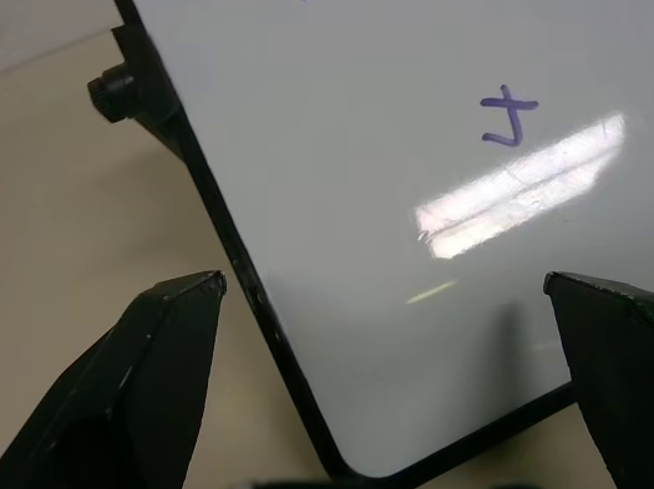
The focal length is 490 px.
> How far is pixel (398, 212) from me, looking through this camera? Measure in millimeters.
123 mm.
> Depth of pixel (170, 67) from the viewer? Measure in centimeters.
13.6 cm.
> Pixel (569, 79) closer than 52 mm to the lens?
No.
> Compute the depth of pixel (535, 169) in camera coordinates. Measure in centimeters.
12.3 cm.
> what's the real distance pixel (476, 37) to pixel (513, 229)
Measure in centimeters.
5.5 cm.
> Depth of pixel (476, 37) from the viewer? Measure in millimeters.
133 mm.
